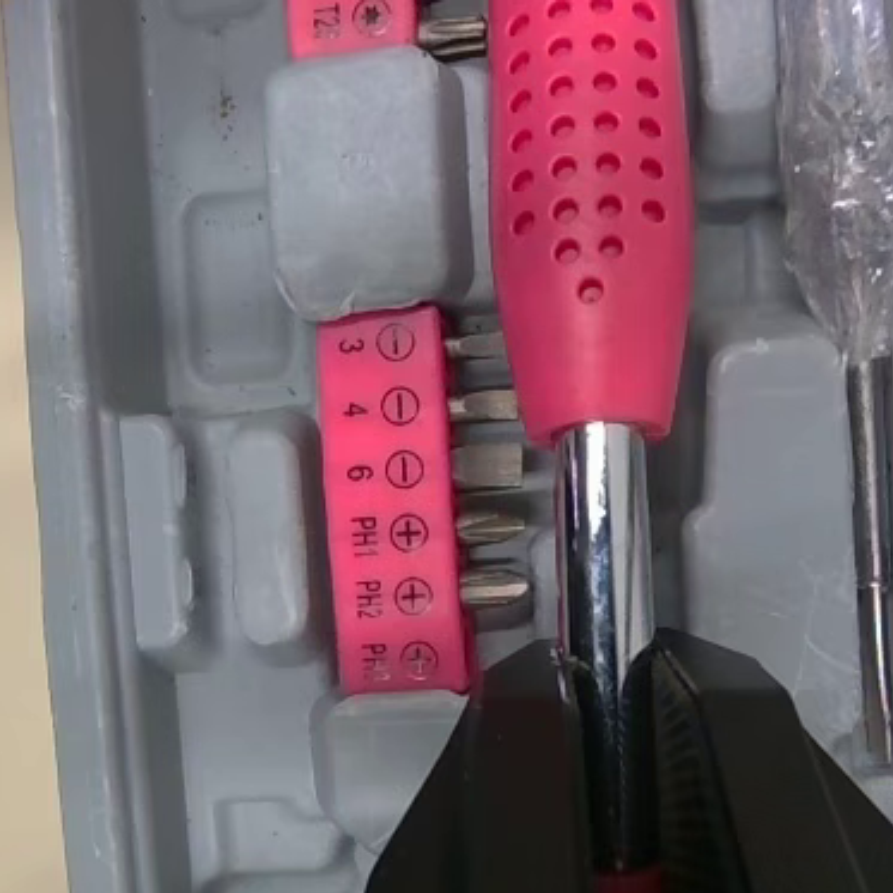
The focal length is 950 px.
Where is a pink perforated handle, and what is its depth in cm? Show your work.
Pixel: (590, 130)
Edges: (491, 221), (690, 219)
Size in the image = sqrt((690 - 491)^2 + (221 - 219)^2) = 199 px
Real size ≈ 2.1 cm
Distance from the camera = focal length * real size / size in the image = 950 * 2.1 / 199 = 10.0 cm
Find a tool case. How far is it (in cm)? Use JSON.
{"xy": [216, 202], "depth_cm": 12.4}
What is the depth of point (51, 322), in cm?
11.3
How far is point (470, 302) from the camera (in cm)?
11.4
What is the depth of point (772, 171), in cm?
11.2
